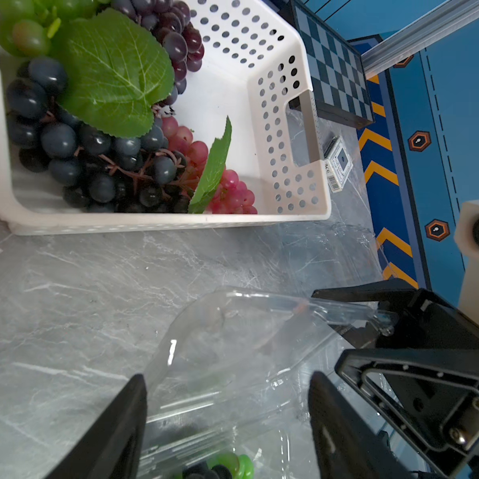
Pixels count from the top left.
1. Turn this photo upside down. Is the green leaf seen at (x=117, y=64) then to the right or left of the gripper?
Right
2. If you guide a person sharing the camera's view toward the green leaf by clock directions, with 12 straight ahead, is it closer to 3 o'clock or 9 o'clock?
9 o'clock
